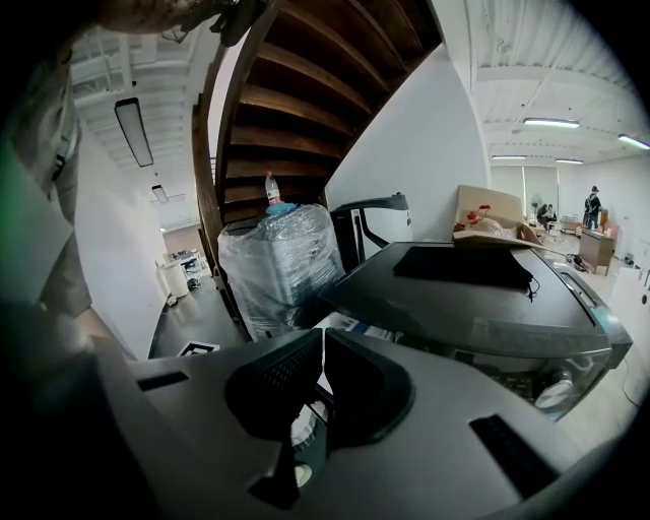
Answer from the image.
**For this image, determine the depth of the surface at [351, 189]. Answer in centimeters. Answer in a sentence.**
The camera is 165.2 cm from the surface at [351, 189].

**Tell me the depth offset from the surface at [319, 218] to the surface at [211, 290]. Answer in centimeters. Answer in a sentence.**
My estimate is 212.2 cm.

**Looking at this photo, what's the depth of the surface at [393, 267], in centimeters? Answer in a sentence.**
I'd say 43.5 cm.

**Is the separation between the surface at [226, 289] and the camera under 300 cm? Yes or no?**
Yes.

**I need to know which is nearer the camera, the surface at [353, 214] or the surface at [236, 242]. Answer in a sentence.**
The surface at [236, 242] sits closer.

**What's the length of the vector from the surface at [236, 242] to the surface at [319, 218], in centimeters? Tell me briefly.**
40.8 cm or so.

